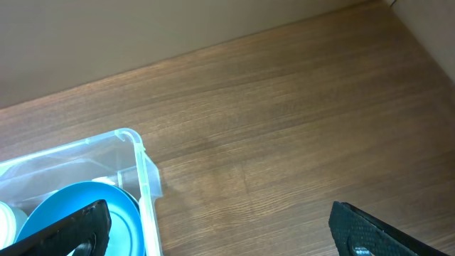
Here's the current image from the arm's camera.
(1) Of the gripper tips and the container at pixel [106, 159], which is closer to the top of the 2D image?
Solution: the container at pixel [106, 159]
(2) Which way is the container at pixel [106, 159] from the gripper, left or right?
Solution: left
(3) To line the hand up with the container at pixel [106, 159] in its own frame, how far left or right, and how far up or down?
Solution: 0.194 meters left and 0.132 meters down
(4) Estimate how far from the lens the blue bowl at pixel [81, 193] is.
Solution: 0.370 meters
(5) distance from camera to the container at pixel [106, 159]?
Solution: 0.373 meters
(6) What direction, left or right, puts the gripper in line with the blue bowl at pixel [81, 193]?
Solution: left
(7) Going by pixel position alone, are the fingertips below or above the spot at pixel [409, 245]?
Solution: above
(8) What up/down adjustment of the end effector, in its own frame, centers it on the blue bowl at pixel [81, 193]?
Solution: 0.179 meters down
